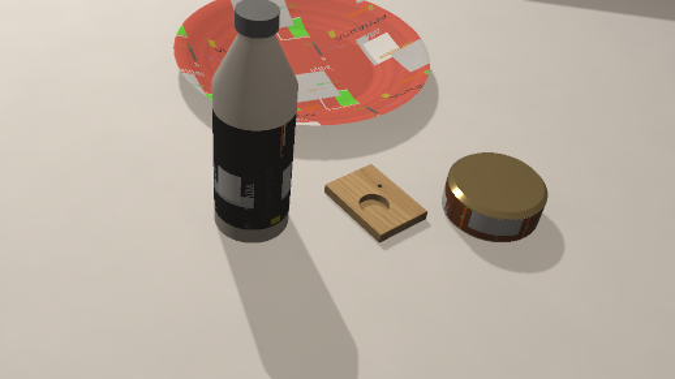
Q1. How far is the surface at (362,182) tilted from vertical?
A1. approximately 90 degrees

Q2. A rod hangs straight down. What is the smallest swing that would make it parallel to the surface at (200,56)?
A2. approximately 68 degrees

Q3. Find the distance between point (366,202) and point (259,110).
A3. approximately 7 in

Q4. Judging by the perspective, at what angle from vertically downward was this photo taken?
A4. approximately 49 degrees

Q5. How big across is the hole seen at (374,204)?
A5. approximately 1 in

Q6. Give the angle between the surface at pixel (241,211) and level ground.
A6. approximately 90 degrees

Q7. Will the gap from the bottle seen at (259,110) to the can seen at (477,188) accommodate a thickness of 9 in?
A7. no

